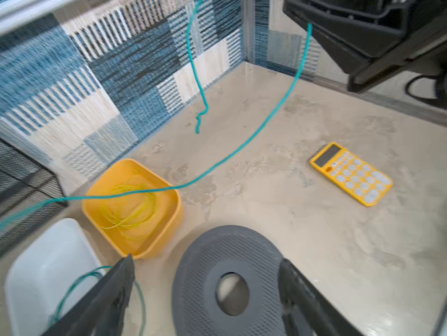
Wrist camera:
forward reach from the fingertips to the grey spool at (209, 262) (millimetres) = 159
